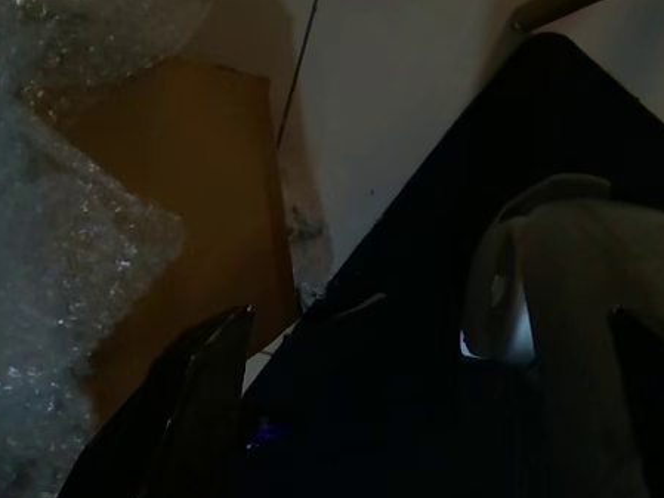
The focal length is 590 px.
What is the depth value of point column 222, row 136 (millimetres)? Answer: 459 mm from the camera.
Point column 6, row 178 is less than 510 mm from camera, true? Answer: yes
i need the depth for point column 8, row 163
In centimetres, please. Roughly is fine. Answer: About 27 cm from the camera.
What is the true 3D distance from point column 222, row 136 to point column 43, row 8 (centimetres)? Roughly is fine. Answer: I get 17 cm.
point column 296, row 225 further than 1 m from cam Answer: no
